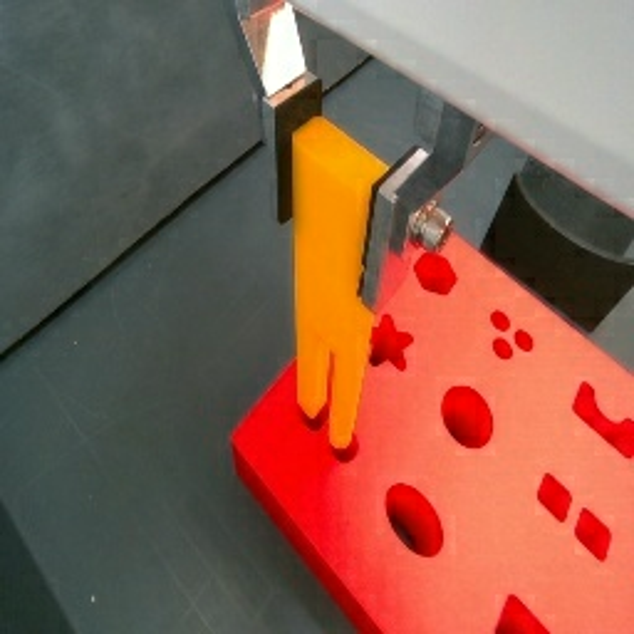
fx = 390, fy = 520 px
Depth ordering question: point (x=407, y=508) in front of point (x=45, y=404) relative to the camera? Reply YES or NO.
YES.
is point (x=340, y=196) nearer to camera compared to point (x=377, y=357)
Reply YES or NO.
YES.
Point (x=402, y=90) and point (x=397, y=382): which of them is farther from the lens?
Point (x=402, y=90).
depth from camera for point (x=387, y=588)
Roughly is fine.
214 mm.
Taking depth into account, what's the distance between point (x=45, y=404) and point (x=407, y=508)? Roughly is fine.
275 mm.
